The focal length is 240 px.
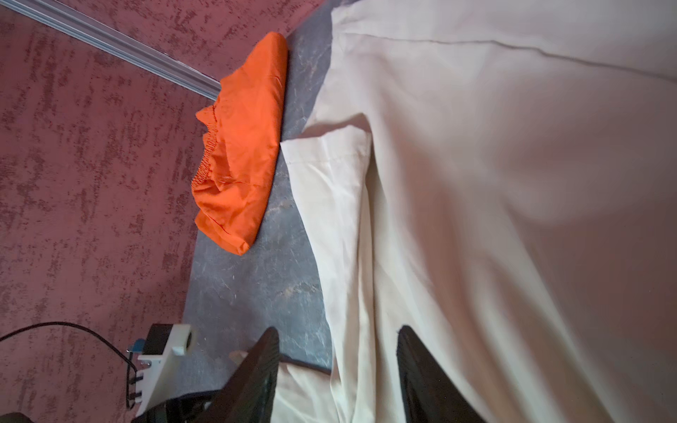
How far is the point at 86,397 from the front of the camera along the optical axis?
1.598 feet

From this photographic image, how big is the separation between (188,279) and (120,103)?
40.4cm

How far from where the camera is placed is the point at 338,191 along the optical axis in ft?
0.714

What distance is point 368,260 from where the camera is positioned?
200mm

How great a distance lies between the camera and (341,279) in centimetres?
20.6

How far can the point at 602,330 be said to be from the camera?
106mm

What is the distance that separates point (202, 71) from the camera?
0.574m

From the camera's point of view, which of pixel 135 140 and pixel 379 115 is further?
pixel 135 140

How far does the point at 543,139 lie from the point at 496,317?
0.096 meters

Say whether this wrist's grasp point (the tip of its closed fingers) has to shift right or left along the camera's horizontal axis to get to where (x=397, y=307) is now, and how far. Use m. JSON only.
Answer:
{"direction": "right", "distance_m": 0.047}

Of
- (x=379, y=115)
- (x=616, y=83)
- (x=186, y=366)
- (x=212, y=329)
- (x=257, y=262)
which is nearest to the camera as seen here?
(x=616, y=83)

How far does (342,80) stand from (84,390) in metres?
0.742

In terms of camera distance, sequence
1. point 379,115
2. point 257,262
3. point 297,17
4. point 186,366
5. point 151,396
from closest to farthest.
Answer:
point 379,115
point 151,396
point 257,262
point 297,17
point 186,366

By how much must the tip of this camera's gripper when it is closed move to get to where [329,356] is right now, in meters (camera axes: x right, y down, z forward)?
(-0.004, 0.079, 0.124)

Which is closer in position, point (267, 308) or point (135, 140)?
point (267, 308)

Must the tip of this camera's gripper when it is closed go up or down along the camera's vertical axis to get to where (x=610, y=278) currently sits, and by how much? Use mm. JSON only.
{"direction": "up", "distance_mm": 20}

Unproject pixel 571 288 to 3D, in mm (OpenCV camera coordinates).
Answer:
(114, 38, 115)

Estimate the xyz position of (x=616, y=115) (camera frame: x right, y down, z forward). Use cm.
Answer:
(13.3, -4.0, 11.3)

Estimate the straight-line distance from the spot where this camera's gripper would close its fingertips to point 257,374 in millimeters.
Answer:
32

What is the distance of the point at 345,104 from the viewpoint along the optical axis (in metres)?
0.251

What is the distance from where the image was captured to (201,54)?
0.512m

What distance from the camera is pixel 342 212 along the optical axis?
21.1 centimetres

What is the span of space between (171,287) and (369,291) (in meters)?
0.590

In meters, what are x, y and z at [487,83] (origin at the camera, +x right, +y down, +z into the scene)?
(0.099, -0.074, 0.155)

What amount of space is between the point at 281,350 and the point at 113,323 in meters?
0.489

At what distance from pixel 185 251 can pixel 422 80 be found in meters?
0.639

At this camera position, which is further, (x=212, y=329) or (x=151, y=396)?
(x=212, y=329)
